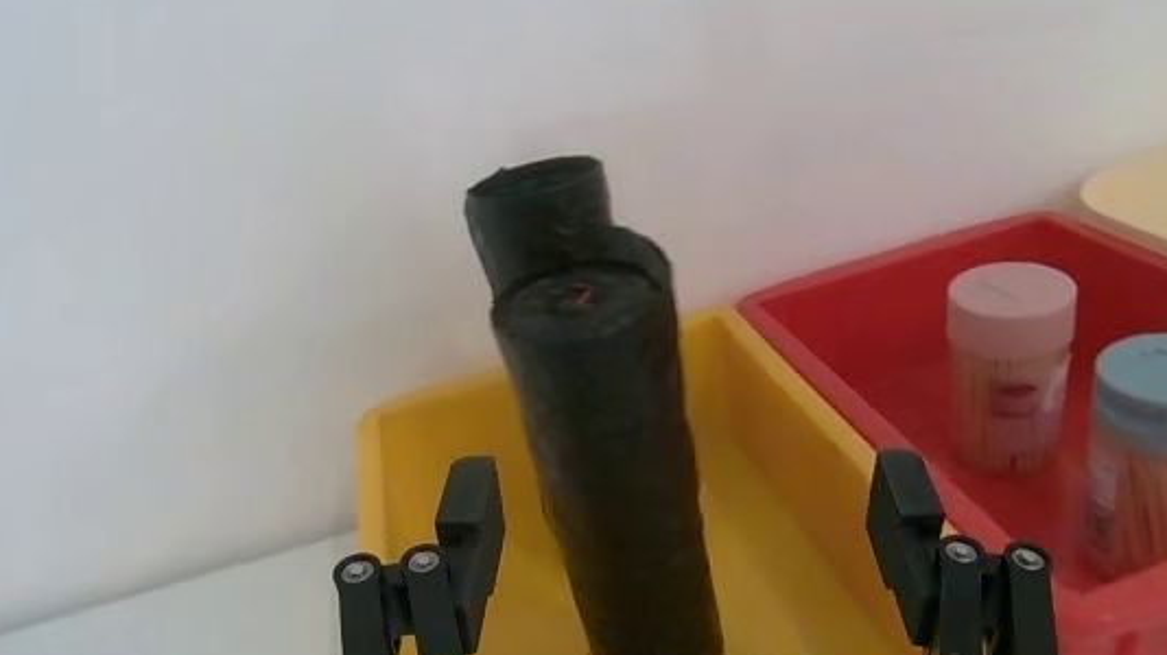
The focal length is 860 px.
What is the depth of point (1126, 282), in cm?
40.6
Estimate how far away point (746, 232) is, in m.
0.434
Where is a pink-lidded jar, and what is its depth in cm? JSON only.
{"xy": [1012, 311], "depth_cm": 34.8}
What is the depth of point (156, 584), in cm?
45.5
